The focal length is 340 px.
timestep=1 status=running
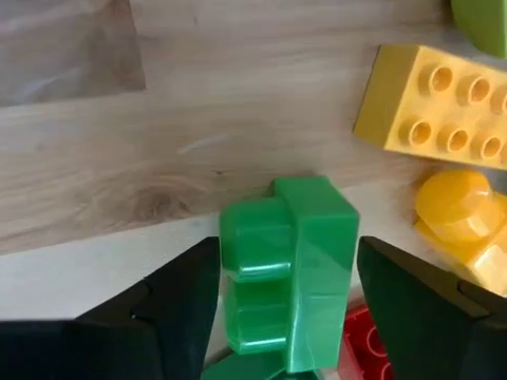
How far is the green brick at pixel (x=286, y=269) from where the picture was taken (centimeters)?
The green brick at pixel (x=286, y=269) sits about 10 centimeters away.
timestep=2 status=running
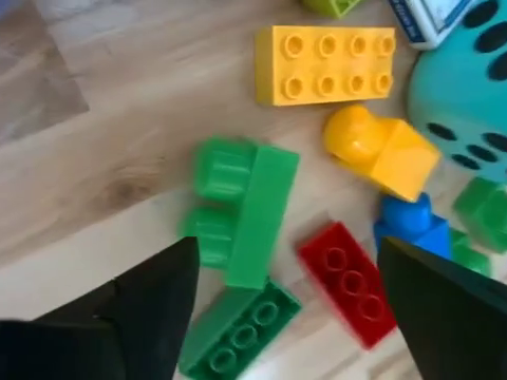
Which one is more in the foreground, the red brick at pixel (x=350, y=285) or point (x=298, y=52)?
The nearer one is point (x=298, y=52).
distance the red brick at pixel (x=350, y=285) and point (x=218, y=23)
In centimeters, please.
My estimate is 15 centimeters.
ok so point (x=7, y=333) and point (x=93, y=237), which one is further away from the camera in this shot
Point (x=93, y=237) is further.
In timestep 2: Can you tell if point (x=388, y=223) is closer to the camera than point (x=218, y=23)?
no
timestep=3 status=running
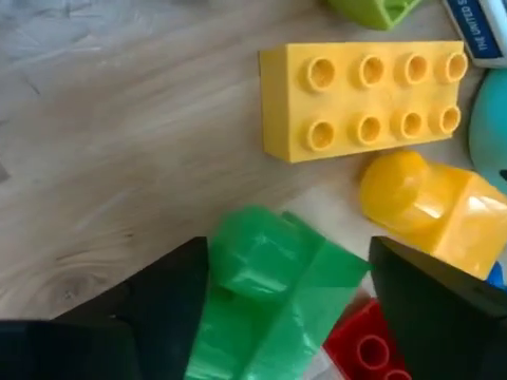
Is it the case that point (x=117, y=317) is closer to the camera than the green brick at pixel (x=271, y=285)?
yes
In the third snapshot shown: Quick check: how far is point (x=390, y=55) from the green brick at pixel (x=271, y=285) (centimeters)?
7 centimeters or so.
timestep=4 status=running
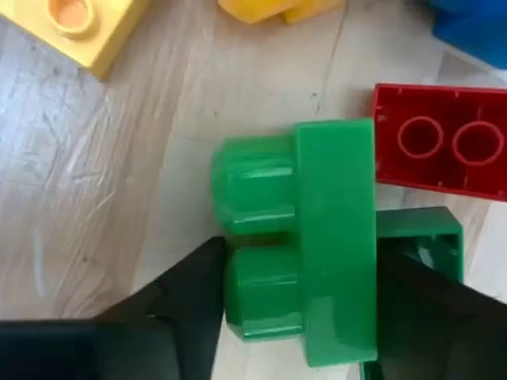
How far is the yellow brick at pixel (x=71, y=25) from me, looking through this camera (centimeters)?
Around 7 centimeters.
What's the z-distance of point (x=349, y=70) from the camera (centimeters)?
11 centimeters.
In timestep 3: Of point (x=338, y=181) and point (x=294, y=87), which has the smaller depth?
That would be point (x=294, y=87).
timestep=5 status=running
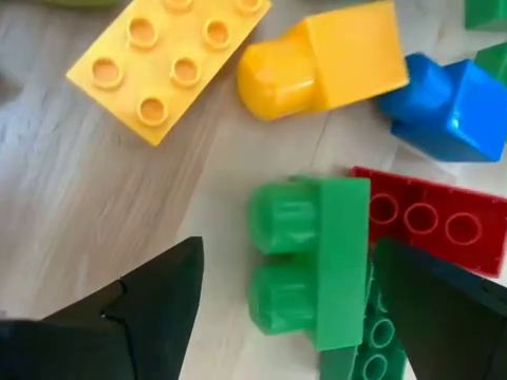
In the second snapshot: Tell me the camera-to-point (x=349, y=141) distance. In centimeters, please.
Estimated at 16 centimeters.
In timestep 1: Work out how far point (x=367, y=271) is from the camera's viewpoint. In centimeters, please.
Depth: 10 centimeters.
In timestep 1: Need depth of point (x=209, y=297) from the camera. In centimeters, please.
Roughly 9 centimeters from the viewpoint.
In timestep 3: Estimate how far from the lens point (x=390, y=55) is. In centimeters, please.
I'd estimate 10 centimeters.
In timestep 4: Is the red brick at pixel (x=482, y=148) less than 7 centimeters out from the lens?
no
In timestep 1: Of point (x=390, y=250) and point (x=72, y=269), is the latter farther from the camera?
yes
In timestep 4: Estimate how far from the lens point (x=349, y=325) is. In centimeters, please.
Point (x=349, y=325) sits about 8 centimeters away.
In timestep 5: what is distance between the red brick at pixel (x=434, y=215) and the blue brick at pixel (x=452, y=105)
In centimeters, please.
That's roughly 5 centimeters.
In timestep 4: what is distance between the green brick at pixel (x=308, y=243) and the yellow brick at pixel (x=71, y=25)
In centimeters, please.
Straight line: 7 centimeters.
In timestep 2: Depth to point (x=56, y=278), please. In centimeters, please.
Looks like 15 centimeters.
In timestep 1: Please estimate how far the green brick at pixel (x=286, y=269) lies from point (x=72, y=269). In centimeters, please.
Straight line: 7 centimeters.
